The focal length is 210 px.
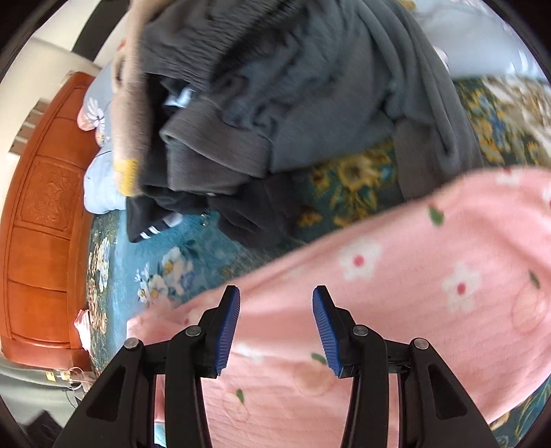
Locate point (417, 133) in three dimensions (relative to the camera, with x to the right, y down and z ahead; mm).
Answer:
(129, -92, 142)

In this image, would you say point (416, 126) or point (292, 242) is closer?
point (416, 126)

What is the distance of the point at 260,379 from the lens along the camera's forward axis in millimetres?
168

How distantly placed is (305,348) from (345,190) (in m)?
0.15

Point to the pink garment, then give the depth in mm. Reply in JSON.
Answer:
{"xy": [430, 293], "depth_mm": 116}

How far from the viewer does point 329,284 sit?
0.516 ft

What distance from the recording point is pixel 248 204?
8.29 inches

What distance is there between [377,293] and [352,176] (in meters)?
0.12

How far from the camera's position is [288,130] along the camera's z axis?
0.570 ft

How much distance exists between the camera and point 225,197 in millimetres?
223

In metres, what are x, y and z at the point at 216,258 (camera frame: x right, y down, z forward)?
(-0.077, 0.030, 0.273)

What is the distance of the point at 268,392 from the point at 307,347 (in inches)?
2.67

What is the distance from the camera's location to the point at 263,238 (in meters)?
0.21

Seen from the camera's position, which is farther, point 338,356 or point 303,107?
point 303,107

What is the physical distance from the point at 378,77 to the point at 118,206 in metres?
0.67

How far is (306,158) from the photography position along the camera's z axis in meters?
0.19

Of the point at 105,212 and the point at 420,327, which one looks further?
the point at 105,212

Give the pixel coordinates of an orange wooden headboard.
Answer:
(38,214)

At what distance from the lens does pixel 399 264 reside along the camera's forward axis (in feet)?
0.43
